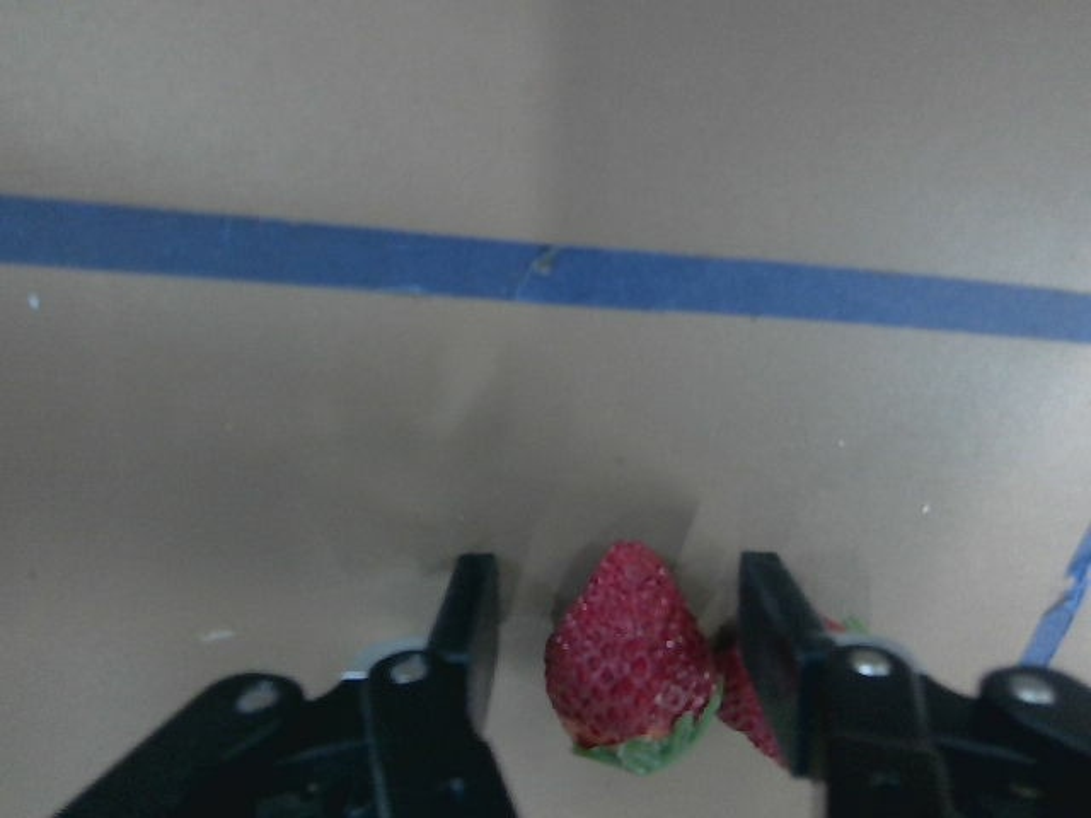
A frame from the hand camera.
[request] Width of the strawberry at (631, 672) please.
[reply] 3.1 cm
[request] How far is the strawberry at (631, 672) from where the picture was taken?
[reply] 14.1 cm
